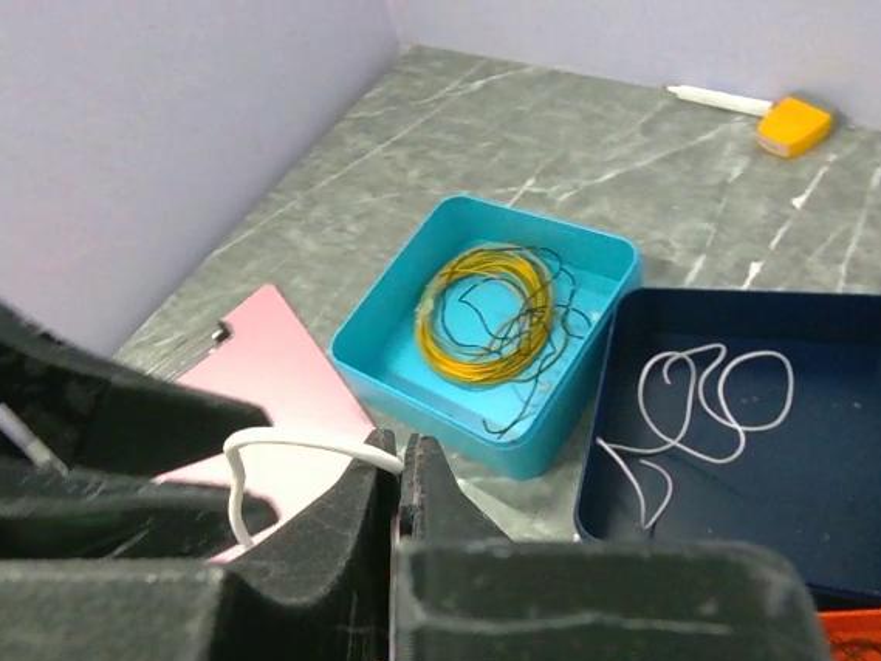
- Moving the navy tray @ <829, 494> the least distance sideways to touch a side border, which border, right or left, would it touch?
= right
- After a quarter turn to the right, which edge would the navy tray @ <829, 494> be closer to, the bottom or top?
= bottom
